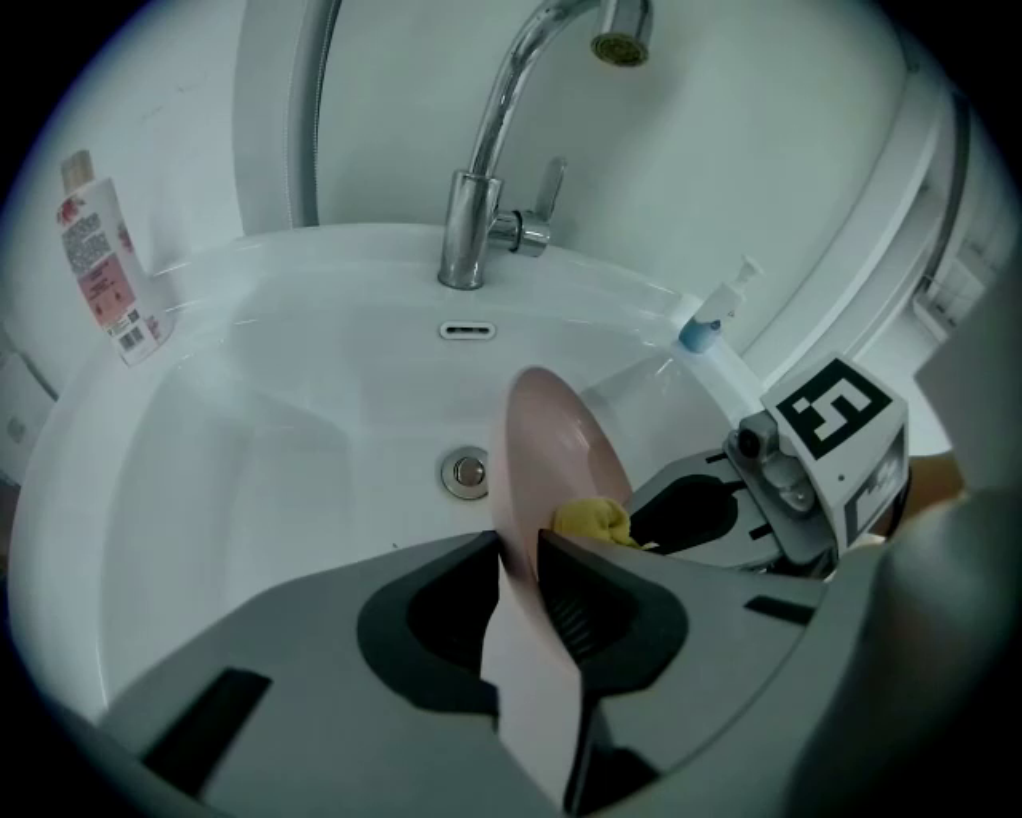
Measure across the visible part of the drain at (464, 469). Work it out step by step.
Real span ≈ 5.7 cm
Endpoints: (464, 448), (464, 499)
Apparent span = 499 - 448 = 51 px
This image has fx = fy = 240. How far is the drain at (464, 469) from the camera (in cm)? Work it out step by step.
Distance = focal length * real span / apparent span = 240 * 5.7 / 51 = 26.8 cm
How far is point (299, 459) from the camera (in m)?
0.206
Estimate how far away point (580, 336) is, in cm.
26.6
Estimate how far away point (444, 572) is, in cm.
6.6
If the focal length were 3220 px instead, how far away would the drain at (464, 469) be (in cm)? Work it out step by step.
Distance = focal length * real span / apparent span = 3220 * 5.7 / 51 = 359.9 cm
